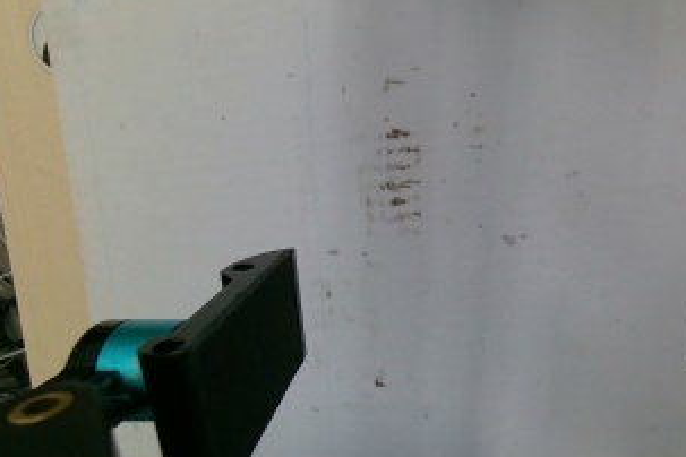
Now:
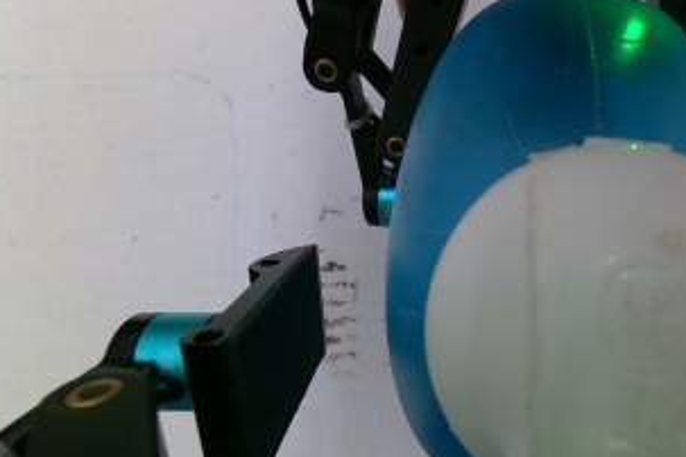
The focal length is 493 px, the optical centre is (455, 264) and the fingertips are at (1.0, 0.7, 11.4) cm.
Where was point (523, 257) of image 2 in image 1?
out of view
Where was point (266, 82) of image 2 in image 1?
out of view
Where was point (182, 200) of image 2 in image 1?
[261, 79]
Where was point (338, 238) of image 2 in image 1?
[401, 107]
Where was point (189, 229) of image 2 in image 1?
[269, 106]
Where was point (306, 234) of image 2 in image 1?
[372, 105]
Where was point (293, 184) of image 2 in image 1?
[359, 58]
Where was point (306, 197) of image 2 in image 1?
[371, 70]
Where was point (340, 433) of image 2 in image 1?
[408, 285]
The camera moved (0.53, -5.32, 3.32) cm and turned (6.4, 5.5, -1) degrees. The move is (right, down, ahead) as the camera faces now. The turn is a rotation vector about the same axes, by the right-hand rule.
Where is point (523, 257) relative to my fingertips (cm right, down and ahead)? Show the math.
Same point in image 1: out of view, so can't triangulate
Depth by eye ≈ 5.3 cm
Right of the camera = (x - centre x) × depth / focal length = (523 - 455) × 5.3 / 493 = 0.7 cm
Down from the camera = (y - centre y) × depth / focal length = (257 - 264) × 5.3 / 493 = -0.1 cm
Offset = (right, down, depth) - fingertips = (0.7, -0.1, 5.3) - (1.0, 0.7, 11.4) = (-0.3, -0.8, -6.1) cm
Is that point where the fingertips would close? no
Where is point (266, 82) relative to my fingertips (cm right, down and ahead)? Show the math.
Same point in image 1: out of view, so can't triangulate
Depth by eye ≈ 29.7 cm
Right of the camera ≈ -11.5 cm
Down from the camera ≈ -11.1 cm
Offset = (right, down, depth) - fingertips = (-11.5, -11.1, 29.7) - (1.0, 0.7, 11.4) = (-12.5, -11.8, 18.3) cm
Is that point where the fingertips would close? no
